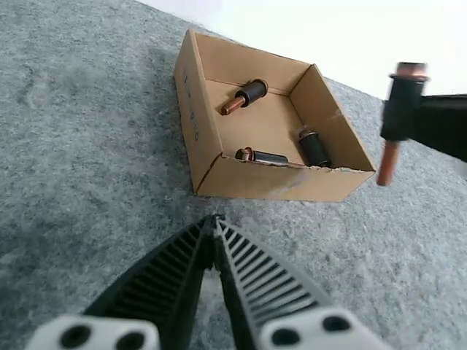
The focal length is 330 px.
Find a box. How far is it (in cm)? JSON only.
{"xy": [192, 109], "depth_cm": 26.6}
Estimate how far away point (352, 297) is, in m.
0.25
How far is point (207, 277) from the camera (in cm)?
21.3
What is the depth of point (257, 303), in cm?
8.5
